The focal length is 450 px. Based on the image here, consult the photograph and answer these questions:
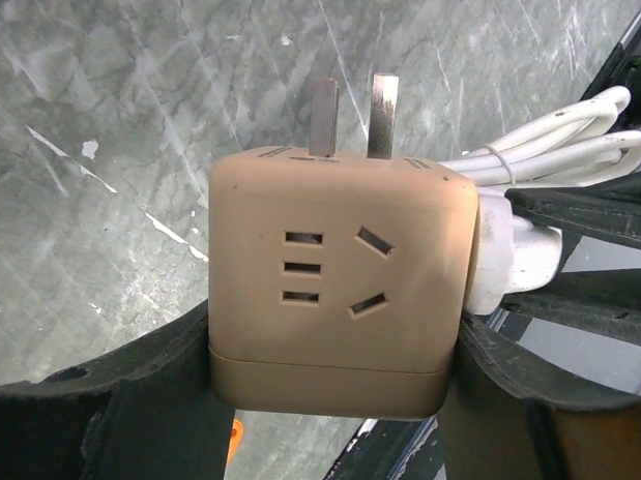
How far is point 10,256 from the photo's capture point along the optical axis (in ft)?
0.661

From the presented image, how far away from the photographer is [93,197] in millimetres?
212

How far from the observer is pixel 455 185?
0.088m

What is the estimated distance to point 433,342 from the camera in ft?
0.309

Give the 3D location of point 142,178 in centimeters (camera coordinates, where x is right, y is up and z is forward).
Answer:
(-8.4, 2.9, 22.0)

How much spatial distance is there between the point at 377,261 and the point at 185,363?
0.148ft

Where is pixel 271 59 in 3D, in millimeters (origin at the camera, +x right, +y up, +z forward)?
(-25, 95, 238)

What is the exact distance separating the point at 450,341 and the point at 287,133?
18.3 centimetres

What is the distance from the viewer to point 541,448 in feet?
0.182

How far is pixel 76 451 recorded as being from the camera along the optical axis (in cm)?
6.1

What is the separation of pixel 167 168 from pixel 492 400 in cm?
19.3

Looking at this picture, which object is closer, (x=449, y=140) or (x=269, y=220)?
(x=269, y=220)

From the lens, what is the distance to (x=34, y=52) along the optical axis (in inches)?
7.47

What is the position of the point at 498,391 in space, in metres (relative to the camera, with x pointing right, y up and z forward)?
(0.030, -0.025, 0.072)

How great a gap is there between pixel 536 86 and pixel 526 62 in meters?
0.024

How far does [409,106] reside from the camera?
0.955 ft

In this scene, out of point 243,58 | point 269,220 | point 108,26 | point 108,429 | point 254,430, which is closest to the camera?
point 108,429

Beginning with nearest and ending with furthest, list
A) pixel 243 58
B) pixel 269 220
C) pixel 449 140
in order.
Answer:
pixel 269 220
pixel 243 58
pixel 449 140

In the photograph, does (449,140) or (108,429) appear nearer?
(108,429)

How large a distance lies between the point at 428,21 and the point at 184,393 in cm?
27.4

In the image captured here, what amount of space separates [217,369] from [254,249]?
0.095 ft

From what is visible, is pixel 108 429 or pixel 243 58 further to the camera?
pixel 243 58

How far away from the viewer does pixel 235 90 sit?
23.3 centimetres
